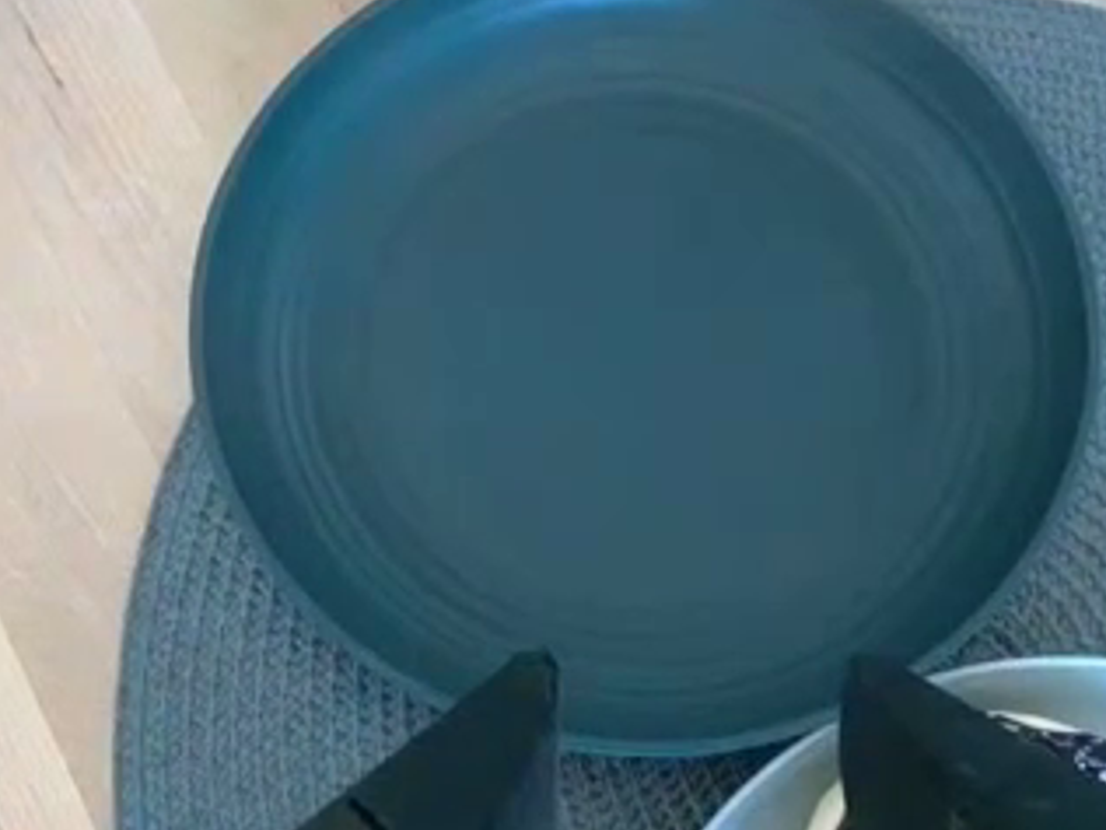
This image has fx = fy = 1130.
The z-distance from the camera to the dark plate at [642, 299] is 27.1cm.
The width across the dark plate at [642, 299] works out to 19.4cm.
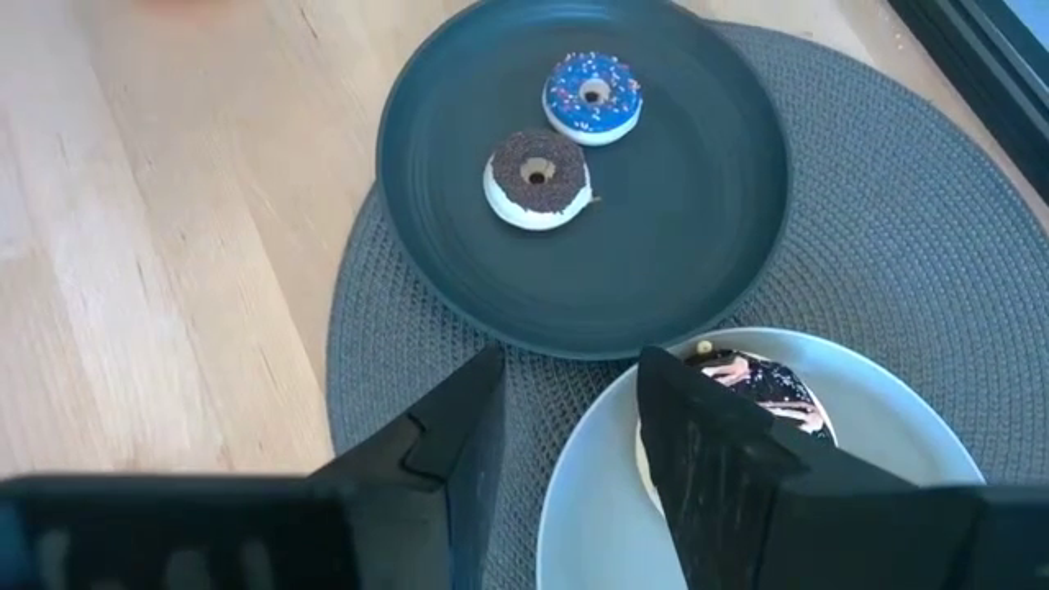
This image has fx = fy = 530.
The z-distance from the camera to the smaller pale grey plate at [607, 548] is 22.6cm.
The width across the sprinkled chocolate donut at [536, 174] works out to 4.9cm.
